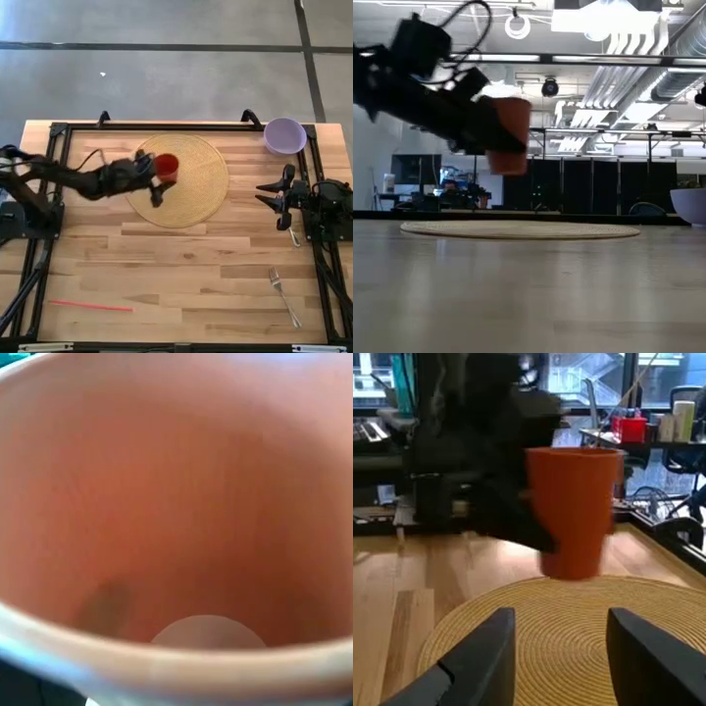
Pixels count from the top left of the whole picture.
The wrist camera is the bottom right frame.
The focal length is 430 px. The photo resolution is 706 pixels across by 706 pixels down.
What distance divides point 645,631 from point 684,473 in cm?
365.6

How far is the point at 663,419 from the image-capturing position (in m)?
2.415

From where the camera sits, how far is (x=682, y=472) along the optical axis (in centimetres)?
348.1

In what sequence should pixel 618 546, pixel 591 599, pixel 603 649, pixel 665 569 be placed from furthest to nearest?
1. pixel 618 546
2. pixel 665 569
3. pixel 591 599
4. pixel 603 649

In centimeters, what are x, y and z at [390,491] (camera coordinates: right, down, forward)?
(-33.3, -9.1, 103.4)

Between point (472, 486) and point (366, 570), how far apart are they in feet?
0.950

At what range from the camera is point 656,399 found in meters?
3.744

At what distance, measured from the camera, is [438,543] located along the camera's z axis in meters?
0.676

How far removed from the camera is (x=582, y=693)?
0.343 m

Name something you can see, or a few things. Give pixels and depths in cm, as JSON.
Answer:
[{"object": "table", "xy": [690, 442], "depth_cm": 242.7}]

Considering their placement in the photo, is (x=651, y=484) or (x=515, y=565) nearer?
(x=515, y=565)

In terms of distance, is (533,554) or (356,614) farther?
(533,554)

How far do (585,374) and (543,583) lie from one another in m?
3.362

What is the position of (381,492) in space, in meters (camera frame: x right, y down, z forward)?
(-0.354, -0.087, 1.031)

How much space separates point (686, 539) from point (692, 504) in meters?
3.045

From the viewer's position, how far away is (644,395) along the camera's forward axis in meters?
3.717

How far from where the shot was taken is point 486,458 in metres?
0.406

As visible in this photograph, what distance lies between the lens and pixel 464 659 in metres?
0.075
